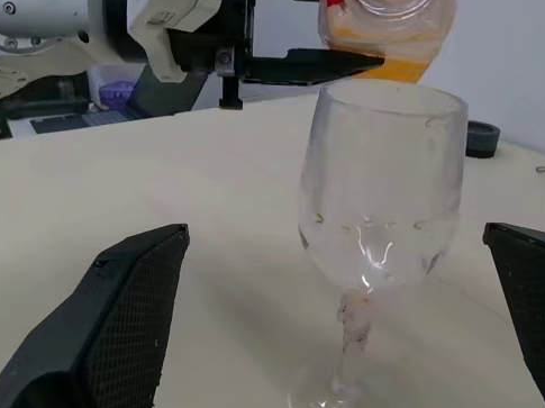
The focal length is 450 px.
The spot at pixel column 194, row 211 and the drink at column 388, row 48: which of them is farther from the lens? The spot at pixel column 194, row 211.
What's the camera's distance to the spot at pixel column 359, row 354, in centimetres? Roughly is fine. 24 centimetres.
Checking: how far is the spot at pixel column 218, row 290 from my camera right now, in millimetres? 334 millimetres.
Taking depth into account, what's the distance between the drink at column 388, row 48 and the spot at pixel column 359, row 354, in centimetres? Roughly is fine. 16 centimetres.
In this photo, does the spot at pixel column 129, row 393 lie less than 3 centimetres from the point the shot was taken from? No.
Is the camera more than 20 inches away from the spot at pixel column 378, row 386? No.
